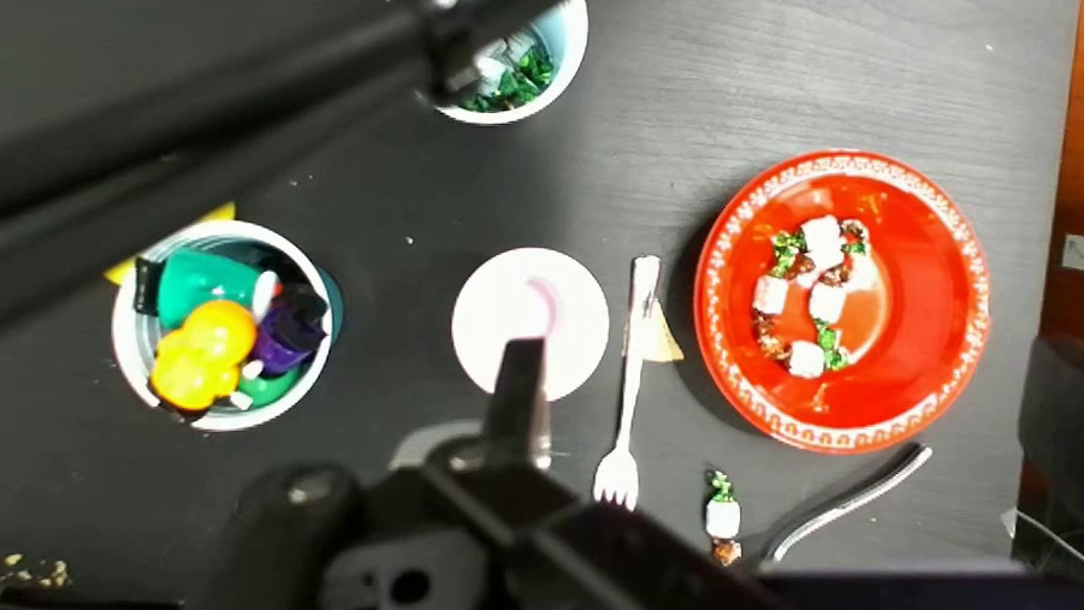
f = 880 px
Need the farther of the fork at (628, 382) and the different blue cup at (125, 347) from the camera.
The fork
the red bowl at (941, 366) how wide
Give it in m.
0.177 metres
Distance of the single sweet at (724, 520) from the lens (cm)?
55.6 centimetres
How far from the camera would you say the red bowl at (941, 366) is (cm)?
53.0 centimetres
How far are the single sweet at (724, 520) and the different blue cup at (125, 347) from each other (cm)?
35.1 centimetres
